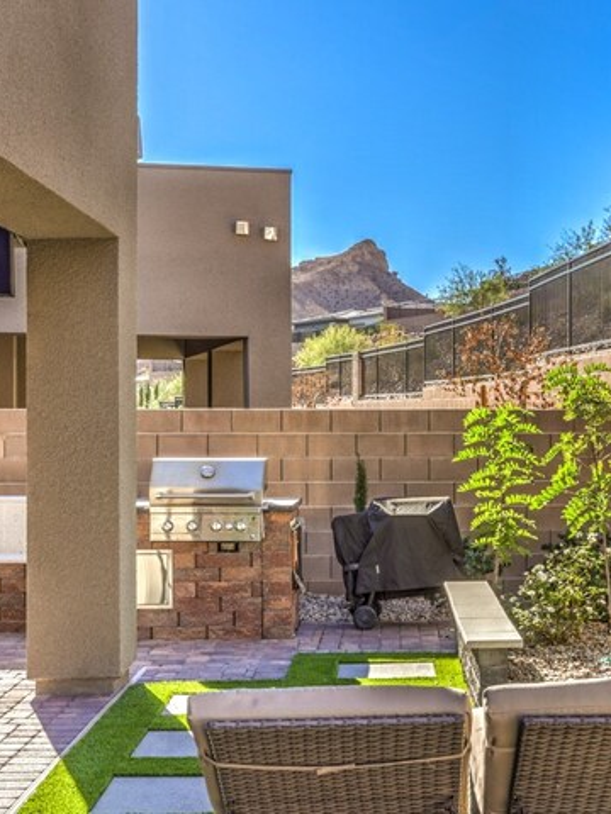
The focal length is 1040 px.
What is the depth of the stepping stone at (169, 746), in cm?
517.6
